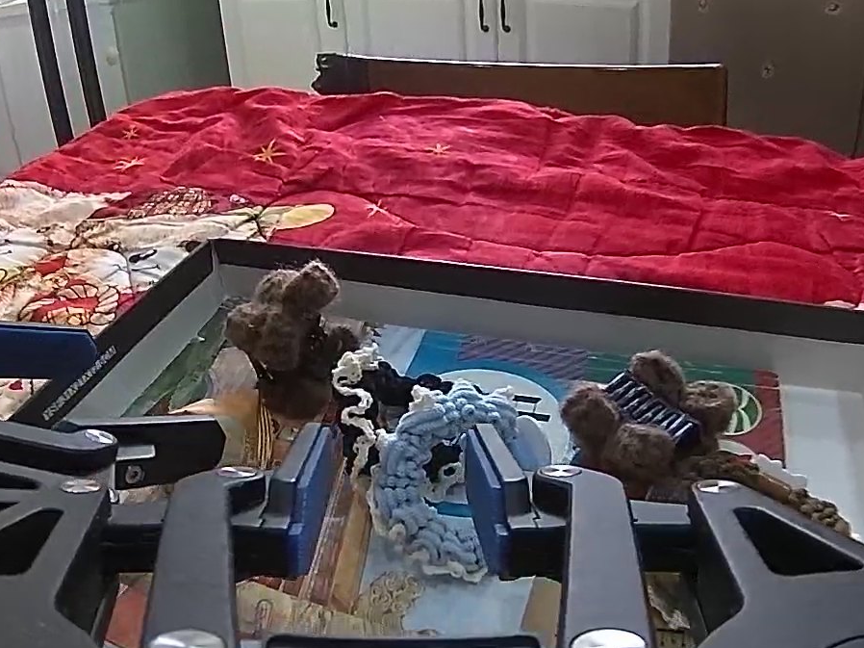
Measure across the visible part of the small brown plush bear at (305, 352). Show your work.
Actual size ≈ 5.5 cm
Endpoints: (265, 276), (330, 399)
Size in the image = √((330 - 265)² + (399 - 276)²) = 139 px
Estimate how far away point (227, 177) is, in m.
0.51
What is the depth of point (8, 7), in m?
2.22
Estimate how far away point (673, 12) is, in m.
1.20
